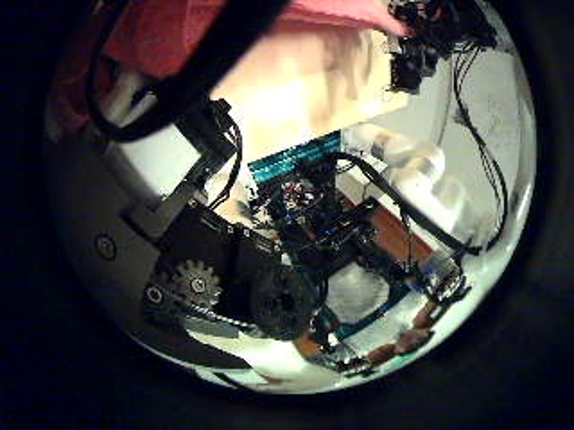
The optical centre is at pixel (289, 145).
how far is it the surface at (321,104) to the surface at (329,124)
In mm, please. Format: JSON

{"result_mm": 63}

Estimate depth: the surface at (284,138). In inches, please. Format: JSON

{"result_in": 12.9}

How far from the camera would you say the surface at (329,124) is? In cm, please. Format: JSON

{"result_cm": 36.5}

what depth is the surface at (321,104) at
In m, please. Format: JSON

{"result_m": 0.331}

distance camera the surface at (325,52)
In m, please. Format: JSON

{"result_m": 0.278}

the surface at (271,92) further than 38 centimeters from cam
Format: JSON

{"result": false}

